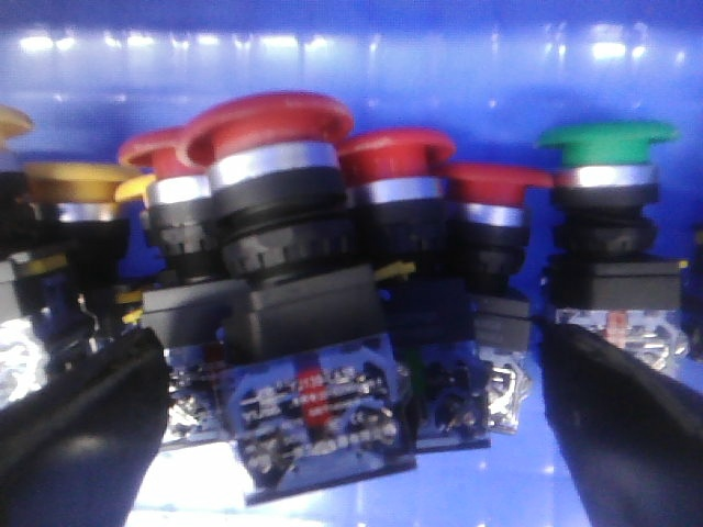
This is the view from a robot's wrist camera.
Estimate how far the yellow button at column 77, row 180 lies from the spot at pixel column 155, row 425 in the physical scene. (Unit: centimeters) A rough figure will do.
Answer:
9 cm
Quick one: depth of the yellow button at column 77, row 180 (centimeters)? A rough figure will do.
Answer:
16 cm
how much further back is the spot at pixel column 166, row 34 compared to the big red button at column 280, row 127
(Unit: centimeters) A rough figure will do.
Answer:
8 cm
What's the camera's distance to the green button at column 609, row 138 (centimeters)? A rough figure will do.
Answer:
15 cm
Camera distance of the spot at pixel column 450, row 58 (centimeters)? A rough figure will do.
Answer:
18 cm
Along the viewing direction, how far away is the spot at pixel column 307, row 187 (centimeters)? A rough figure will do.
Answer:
11 cm
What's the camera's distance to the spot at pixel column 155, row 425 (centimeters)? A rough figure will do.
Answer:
10 cm
